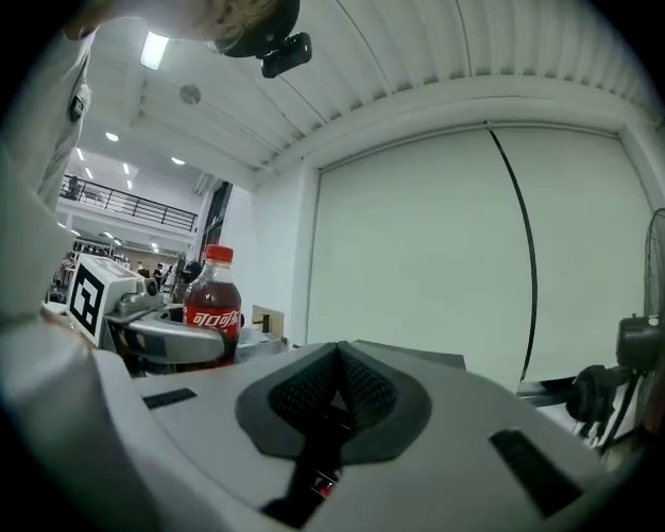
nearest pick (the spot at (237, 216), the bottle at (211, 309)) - the bottle at (211, 309)
